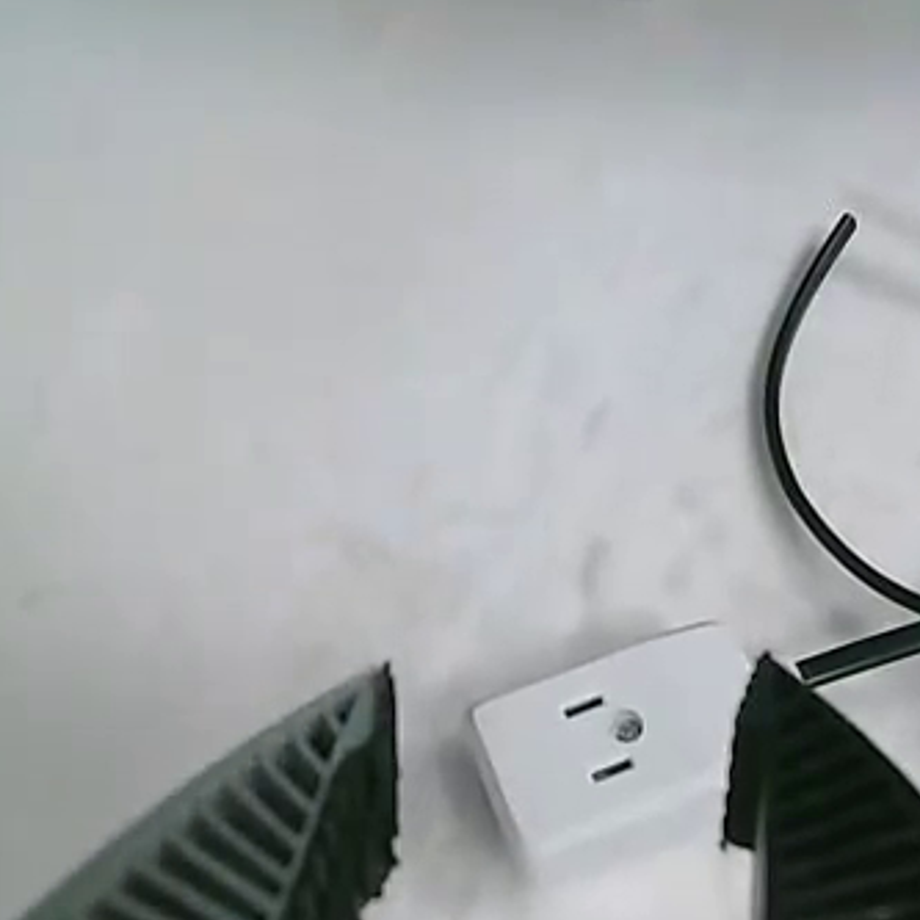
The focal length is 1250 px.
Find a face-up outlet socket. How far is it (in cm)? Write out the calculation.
Pixel: (606, 750)
Endpoints: (592, 662), (657, 836)
Size in the image = sqrt((657 - 592)**2 + (836 - 662)**2) = 186 px
Real size ~ 2.6 cm
Depth = focal length * real size / size in the image = 1250 * 2.6 / 186 = 17.5 cm
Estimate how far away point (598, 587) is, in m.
0.214
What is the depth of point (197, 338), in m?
0.243
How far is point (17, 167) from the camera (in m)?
0.270
